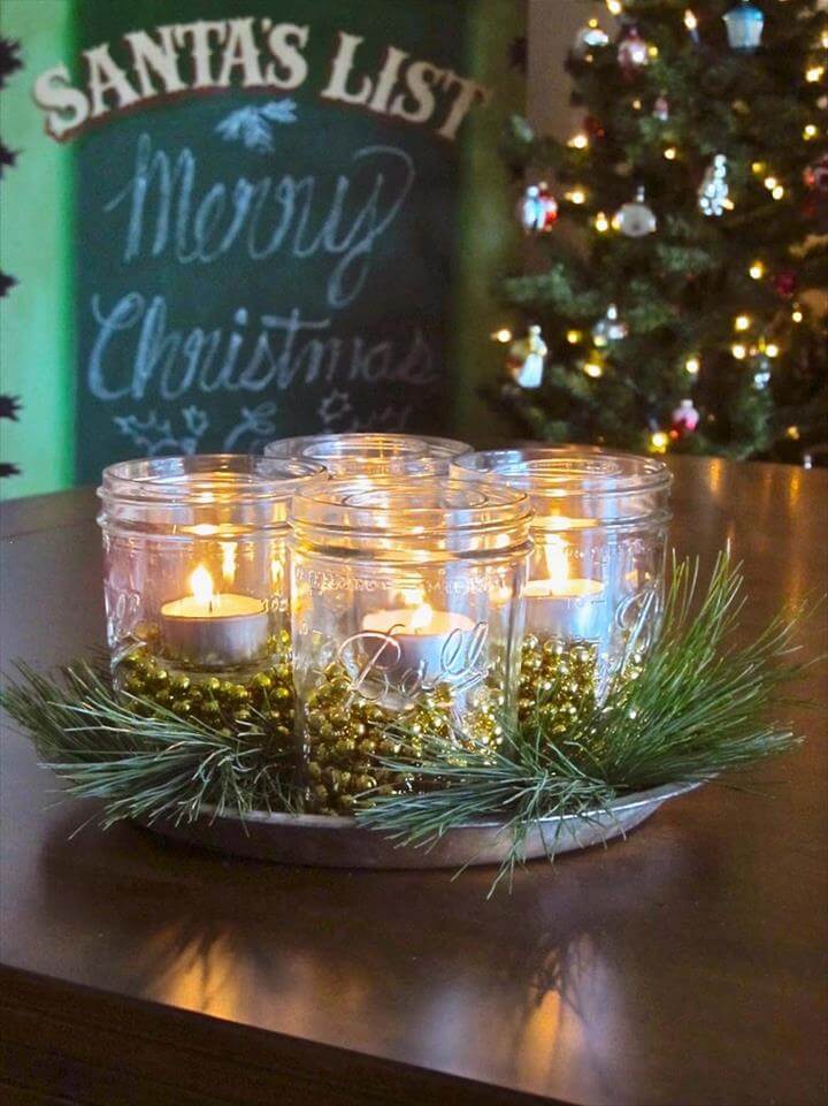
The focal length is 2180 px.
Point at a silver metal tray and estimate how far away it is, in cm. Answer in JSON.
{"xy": [384, 852], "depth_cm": 78.3}
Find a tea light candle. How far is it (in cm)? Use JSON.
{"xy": [420, 639], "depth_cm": 79.1}
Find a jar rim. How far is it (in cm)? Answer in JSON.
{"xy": [408, 506], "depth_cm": 80.6}
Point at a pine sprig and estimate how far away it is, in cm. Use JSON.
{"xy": [613, 737], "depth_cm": 80.1}
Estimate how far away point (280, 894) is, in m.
0.768
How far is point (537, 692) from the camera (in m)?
0.827
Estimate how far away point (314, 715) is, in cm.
79.6
